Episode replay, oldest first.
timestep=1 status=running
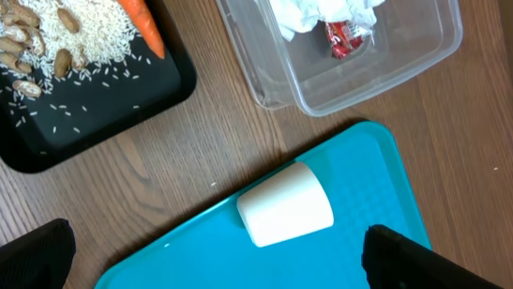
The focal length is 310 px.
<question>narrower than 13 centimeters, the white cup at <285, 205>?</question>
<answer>yes</answer>
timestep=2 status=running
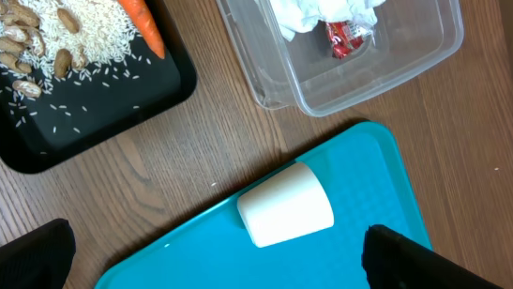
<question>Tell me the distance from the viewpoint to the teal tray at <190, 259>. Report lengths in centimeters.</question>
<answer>35.6 centimeters</answer>
